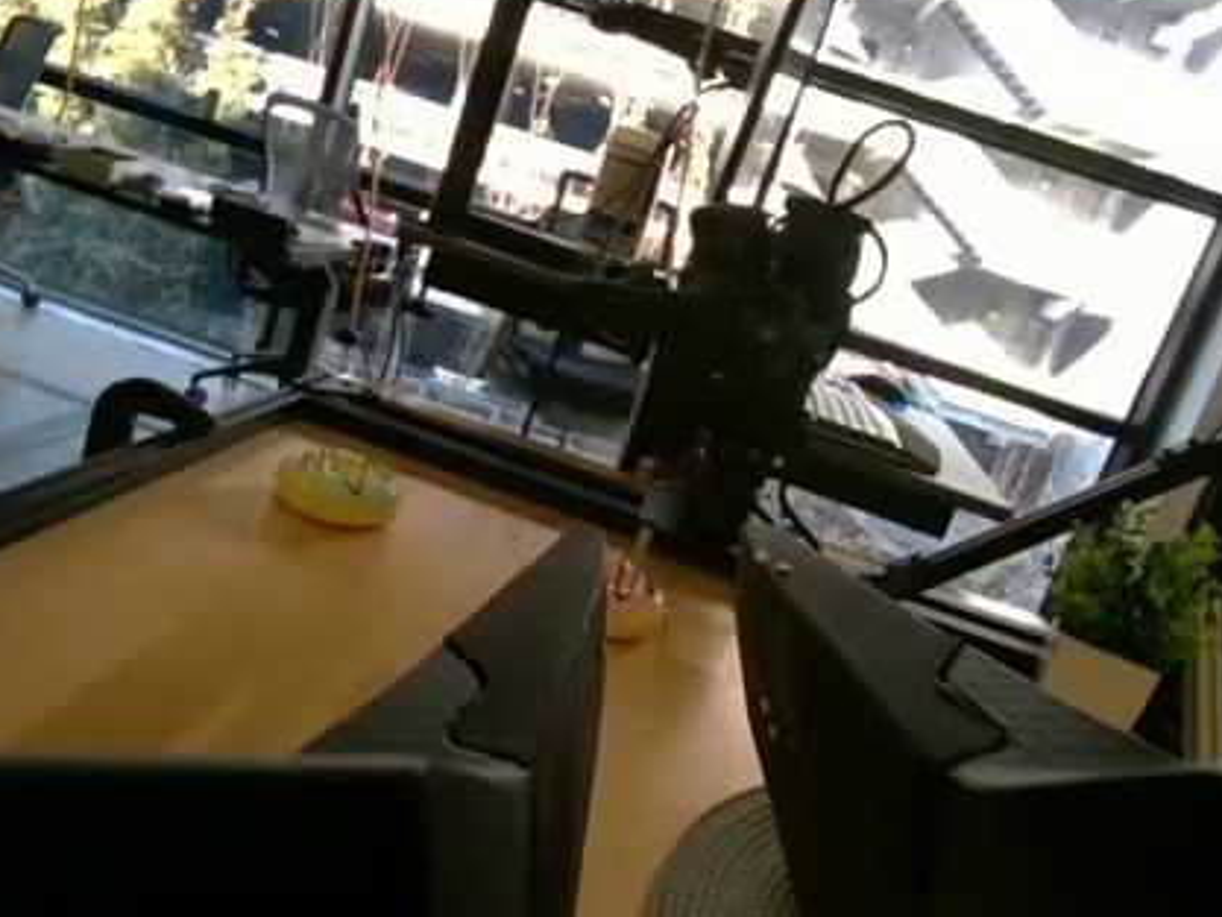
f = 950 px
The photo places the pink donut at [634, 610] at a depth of 63.2 cm.
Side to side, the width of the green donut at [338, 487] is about 8.3 cm.
